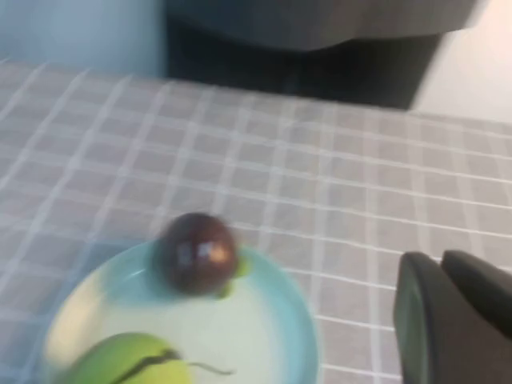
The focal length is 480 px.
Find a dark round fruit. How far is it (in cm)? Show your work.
Position in the image: (196, 250)
Edges: (197, 213), (197, 294)
Size in pixels = 294 − 213 = 81 px
True size ≈ 6.0 cm
Depth = focal length × true size ÷ size in pixels = 480 × 6.0 ÷ 81 = 35.6 cm
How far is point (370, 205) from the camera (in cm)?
48.7
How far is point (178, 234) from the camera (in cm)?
35.5
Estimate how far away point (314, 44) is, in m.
0.548
